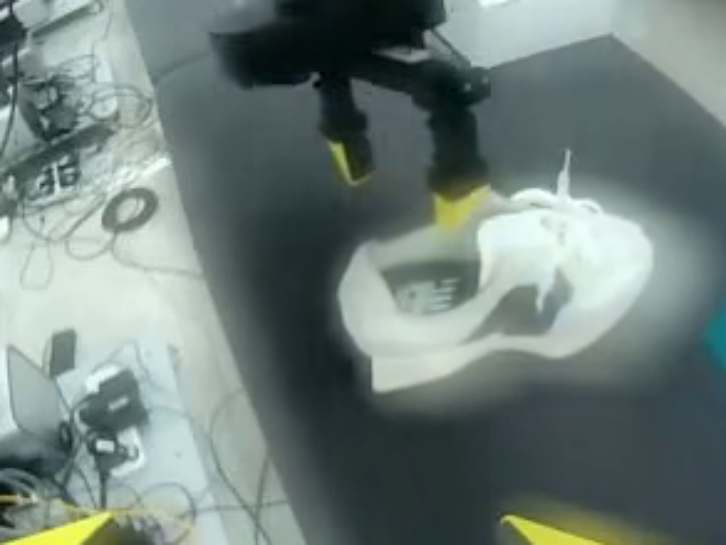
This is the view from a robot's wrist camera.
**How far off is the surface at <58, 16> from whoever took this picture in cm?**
259.3 cm

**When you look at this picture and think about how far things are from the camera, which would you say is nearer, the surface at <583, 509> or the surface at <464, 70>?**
The surface at <464, 70>

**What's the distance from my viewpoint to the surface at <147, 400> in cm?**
110.1 cm

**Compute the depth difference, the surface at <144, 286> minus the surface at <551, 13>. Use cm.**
77.3 cm

